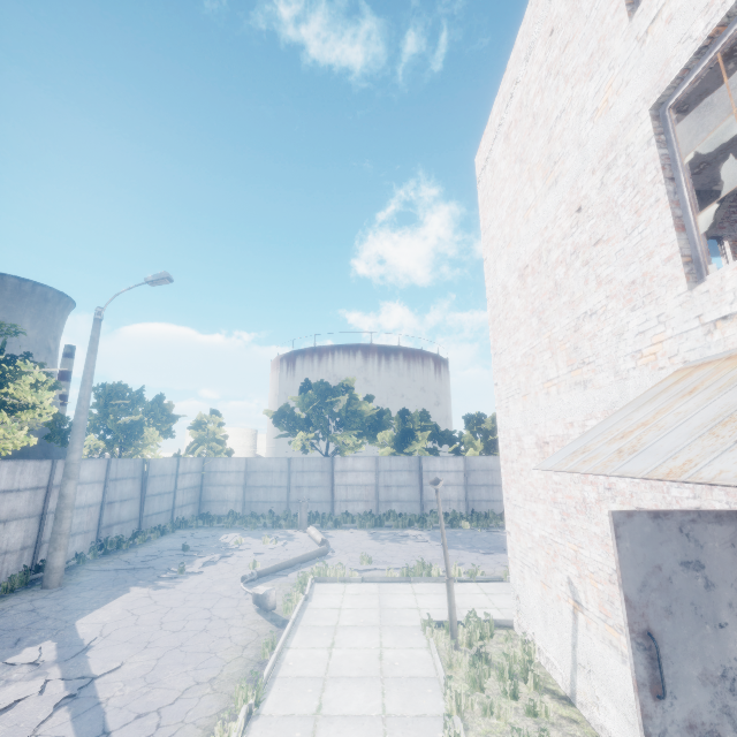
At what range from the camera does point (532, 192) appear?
23.5 feet

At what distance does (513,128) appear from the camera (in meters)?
8.12

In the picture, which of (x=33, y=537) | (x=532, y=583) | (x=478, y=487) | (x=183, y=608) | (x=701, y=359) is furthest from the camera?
(x=478, y=487)

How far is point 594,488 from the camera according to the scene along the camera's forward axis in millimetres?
5227

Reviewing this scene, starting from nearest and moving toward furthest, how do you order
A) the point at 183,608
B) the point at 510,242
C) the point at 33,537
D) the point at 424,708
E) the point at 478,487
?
the point at 424,708, the point at 510,242, the point at 183,608, the point at 33,537, the point at 478,487

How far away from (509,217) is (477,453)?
76.8 feet

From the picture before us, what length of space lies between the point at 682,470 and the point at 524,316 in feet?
20.2

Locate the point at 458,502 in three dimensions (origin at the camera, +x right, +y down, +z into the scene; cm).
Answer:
(586, 870, 2389)

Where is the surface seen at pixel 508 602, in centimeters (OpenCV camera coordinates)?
(371, 622, 978)

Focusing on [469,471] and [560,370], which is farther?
[469,471]

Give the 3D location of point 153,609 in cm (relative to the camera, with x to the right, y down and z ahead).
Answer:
(-551, 619, 945)

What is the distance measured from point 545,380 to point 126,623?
35.5ft

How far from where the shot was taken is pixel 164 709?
18.7 ft

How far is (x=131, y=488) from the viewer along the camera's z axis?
57.6 feet

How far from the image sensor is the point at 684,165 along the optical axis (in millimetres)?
3875

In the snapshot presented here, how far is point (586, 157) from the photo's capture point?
17.6ft

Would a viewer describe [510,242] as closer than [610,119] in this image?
No

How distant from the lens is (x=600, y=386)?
200 inches

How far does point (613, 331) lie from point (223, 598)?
37.1ft

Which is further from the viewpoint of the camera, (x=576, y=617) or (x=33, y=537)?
(x=33, y=537)

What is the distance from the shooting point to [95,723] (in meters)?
5.43

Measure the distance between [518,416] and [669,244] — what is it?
15.3ft

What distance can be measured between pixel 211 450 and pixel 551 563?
24.5 metres
